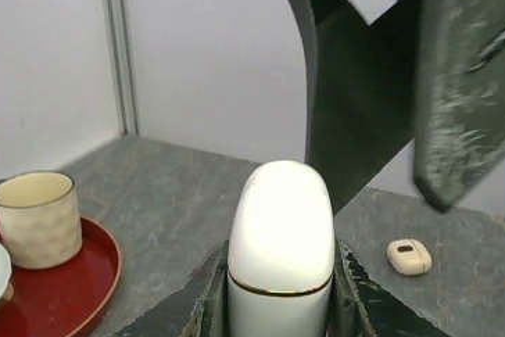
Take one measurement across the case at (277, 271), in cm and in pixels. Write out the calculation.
True size ≈ 2.2 cm
Endpoints: (228, 270), (332, 274)
Apparent size = sqrt((332 - 228)^2 + (274 - 270)^2) = 104 px
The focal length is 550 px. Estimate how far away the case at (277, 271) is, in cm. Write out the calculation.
Distance from the camera = focal length * true size / apparent size = 550 * 2.2 / 104 = 11.6 cm
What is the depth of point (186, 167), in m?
0.868
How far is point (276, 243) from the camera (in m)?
0.111
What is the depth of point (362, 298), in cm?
10.3
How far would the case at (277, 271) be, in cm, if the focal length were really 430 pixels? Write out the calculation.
Distance from the camera = focal length * true size / apparent size = 430 * 2.2 / 104 = 9.1 cm
